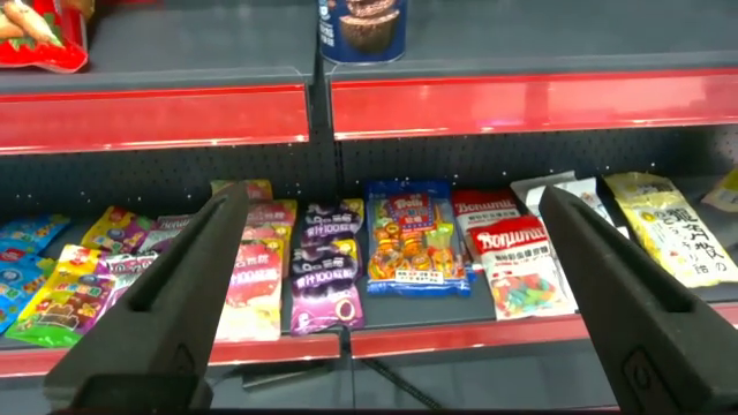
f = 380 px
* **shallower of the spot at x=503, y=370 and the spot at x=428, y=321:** spot at x=428, y=321
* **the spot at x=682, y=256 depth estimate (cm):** 64.9
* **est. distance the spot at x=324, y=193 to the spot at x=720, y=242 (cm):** 74.9
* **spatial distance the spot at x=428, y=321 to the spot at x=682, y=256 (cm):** 46.5
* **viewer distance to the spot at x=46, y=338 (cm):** 58.7
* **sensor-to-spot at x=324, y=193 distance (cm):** 74.7
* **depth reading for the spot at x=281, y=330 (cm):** 56.7
